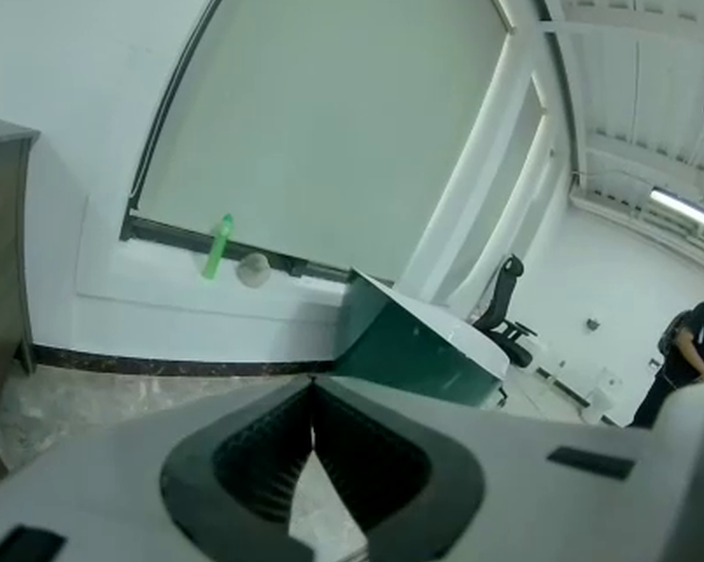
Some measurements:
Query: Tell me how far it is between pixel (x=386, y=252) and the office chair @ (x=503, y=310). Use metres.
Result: 1.52
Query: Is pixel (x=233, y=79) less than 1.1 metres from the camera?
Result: yes
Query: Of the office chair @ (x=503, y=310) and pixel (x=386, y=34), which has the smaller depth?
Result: pixel (x=386, y=34)
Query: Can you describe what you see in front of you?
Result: Beyond my gripper is a tilted view of a white-walled room with covered windows, a ledge holding a slim green object and a roundish pale one, a green and white piece of furniture, a black office chair, and a person in dark clothes at the right edge.
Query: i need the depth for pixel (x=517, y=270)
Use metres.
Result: 2.36
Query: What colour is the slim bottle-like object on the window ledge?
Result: Bright green.
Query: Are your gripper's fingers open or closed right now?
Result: My gripper is closed, with the fingertips meeting.
